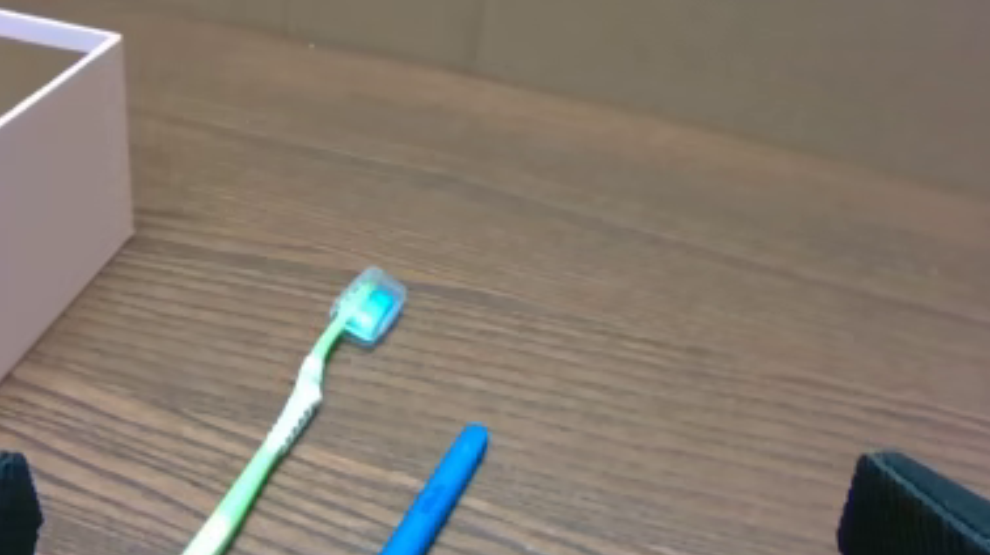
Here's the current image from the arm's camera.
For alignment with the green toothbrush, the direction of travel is left.
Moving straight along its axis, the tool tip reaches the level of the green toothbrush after 25.0 centimeters.
